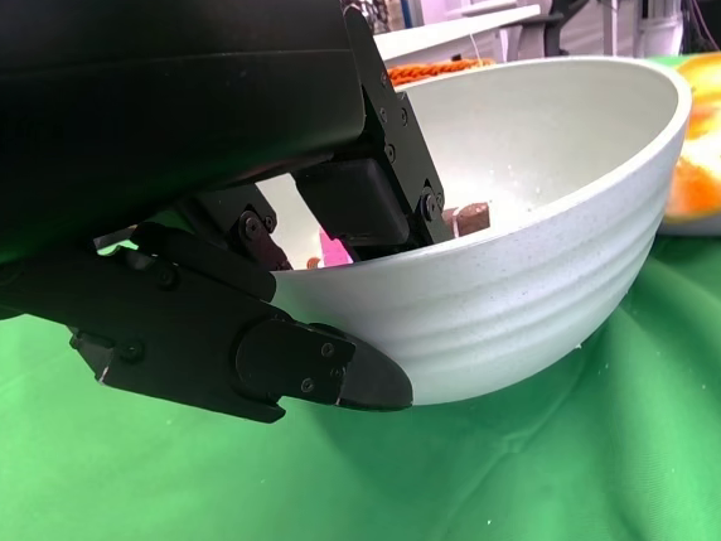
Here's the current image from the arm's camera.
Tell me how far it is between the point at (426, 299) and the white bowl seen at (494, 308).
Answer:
They're about 0.8 inches apart.
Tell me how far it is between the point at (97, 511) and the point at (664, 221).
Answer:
They're about 10.7 inches apart.
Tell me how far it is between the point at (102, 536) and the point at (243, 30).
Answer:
They're about 7.6 inches apart.
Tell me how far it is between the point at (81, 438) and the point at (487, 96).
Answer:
They're about 10.2 inches apart.
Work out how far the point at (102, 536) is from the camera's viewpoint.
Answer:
Approximately 7.2 inches.
